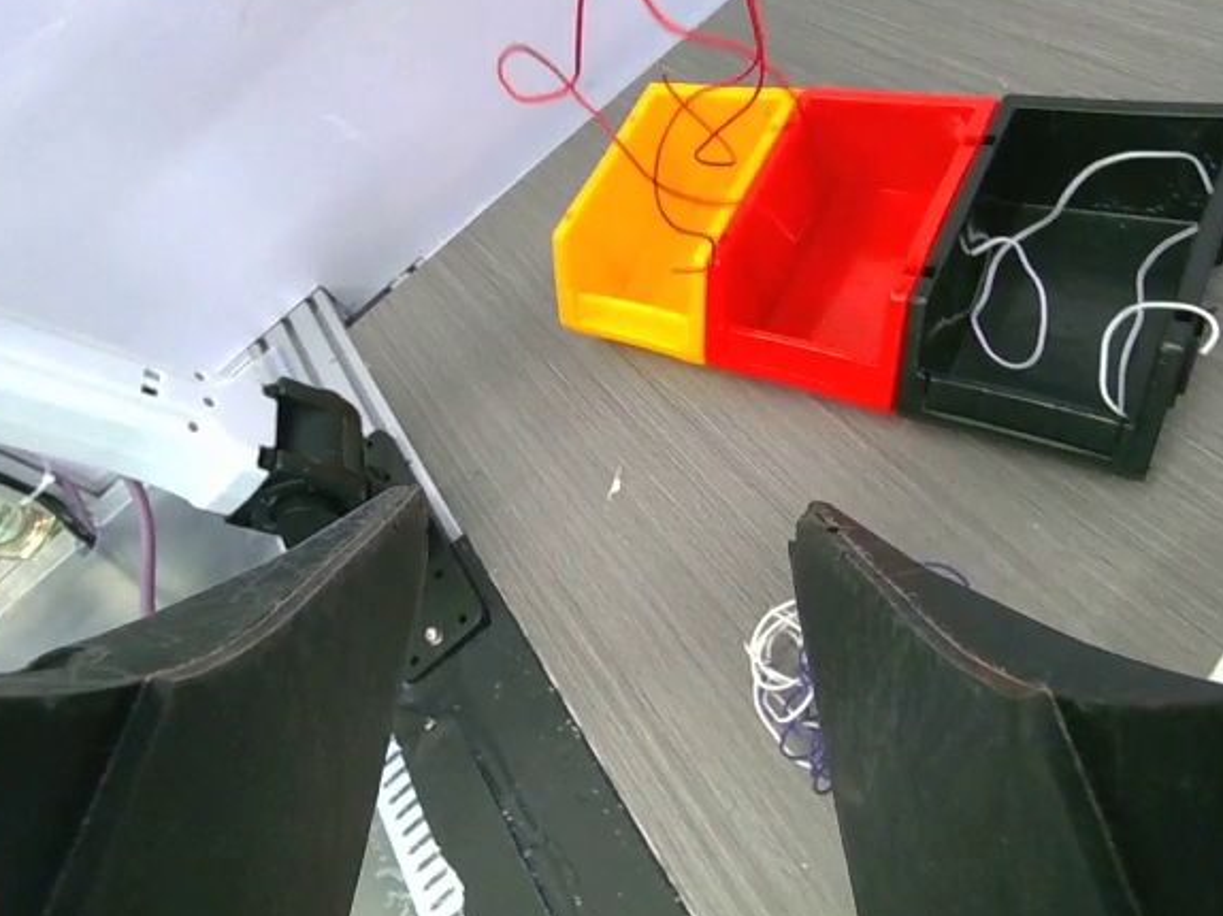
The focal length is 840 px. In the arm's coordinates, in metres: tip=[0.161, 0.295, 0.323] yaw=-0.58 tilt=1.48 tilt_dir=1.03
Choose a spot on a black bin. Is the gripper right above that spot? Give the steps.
Black bin: at (1136, 203)
Spot straight below the gripper: (897, 796)
Offset right in the image ≈ 0.185 m
Offset up in the image ≈ 0.284 m
Image right, in the arm's axes = (cos(yaw), sin(yaw)) = (cos(-0.58), sin(-0.58)) = (0.836, -0.548)
Image up, in the arm's axes = (-sin(yaw), cos(yaw)) = (0.548, 0.836)
Move = offset right × image right + offset up × image up = 0.185 × (0.836, -0.548) + 0.284 × (0.548, 0.836) = (0.310, 0.136) m
New position = tip + move = (0.161, 0.295) + (0.310, 0.136) = (0.471, 0.431) m
Distance to move = √(0.310² + 0.136²) = 0.339 m
Lined up (within 0.02 m)? 0.339 ≥ 0.02, so no
